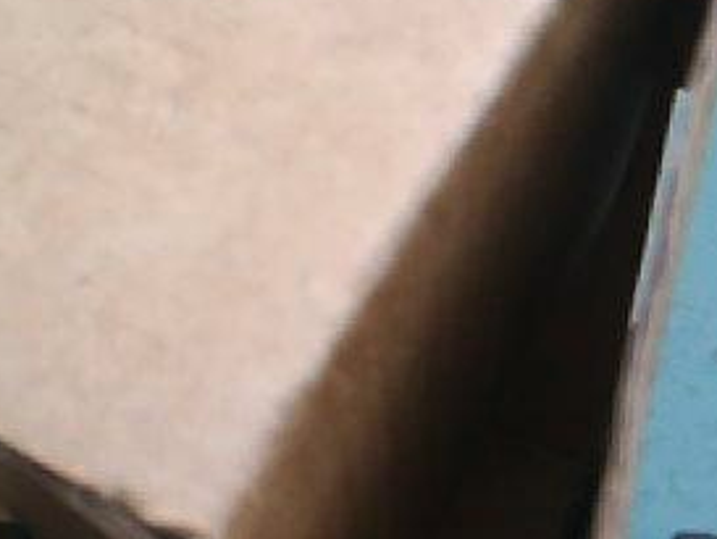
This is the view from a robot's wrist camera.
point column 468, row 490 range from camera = 27.2 centimetres.
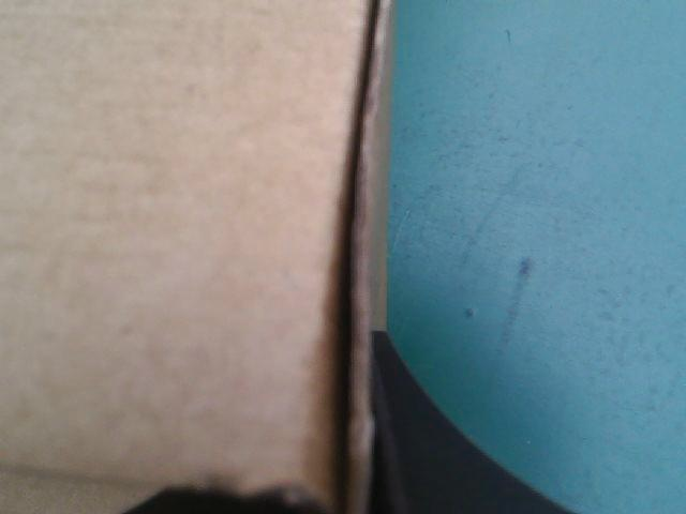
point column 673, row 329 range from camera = 25.8 centimetres.
